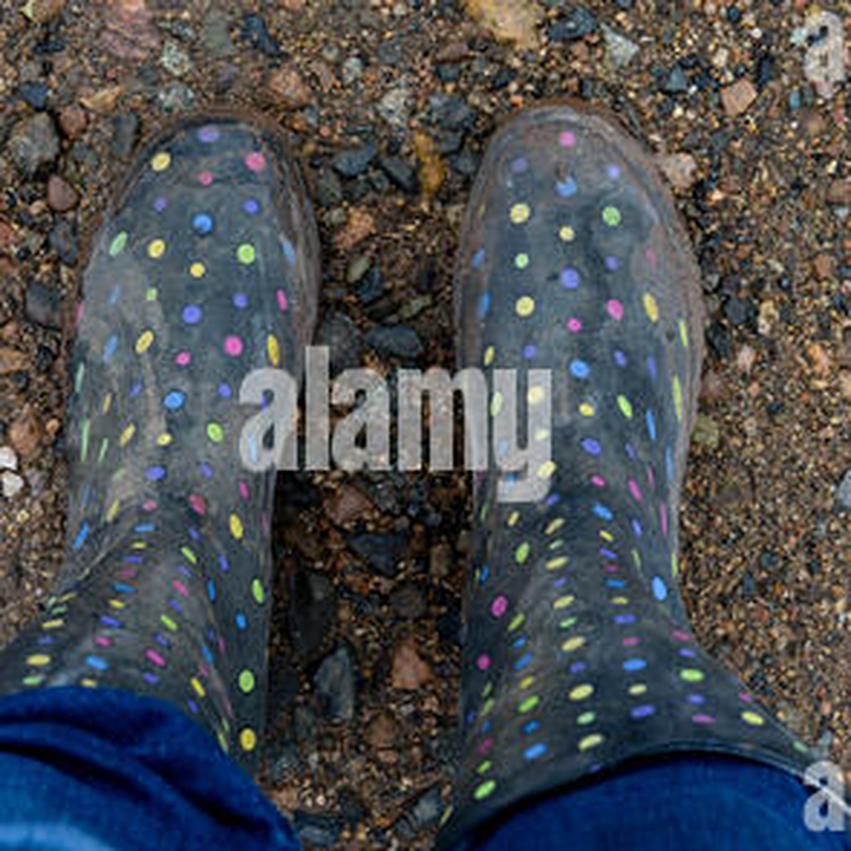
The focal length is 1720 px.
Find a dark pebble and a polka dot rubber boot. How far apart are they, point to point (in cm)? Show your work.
Dark pebble: at (310, 613), depth ≈ 79.0 cm
Polka dot rubber boot: at (601, 474), depth ≈ 72.8 cm
Offset in the image plane ≈ 14.2 cm
Depth offset = 79.0 − 72.8 = 6.2 cm
Straight-line distance = √(offset in the image plane² + depth offset²) = √(14.2² + 6.2²) = 15.5 cm
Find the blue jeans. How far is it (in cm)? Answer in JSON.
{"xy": [217, 809], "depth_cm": 59.3}
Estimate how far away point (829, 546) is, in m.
0.794
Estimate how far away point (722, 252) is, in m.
0.795
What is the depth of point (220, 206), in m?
0.773
